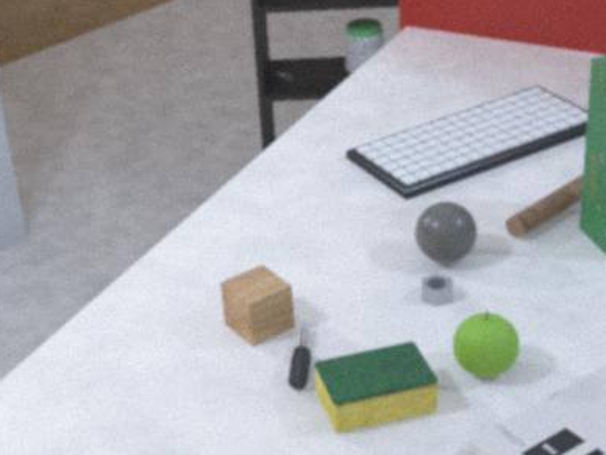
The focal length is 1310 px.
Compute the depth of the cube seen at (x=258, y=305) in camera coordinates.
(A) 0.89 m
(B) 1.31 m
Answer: B
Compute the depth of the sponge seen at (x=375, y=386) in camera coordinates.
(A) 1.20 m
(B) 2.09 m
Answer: A
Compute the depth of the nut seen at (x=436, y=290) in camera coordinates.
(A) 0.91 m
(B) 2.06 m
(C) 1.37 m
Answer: C
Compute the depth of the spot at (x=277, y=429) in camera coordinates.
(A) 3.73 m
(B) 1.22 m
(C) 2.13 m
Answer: B
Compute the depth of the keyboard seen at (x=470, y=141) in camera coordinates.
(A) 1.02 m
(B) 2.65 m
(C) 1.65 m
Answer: C
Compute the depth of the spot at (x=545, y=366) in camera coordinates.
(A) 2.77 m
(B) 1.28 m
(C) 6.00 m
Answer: B
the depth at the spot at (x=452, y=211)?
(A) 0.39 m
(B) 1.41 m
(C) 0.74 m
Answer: B
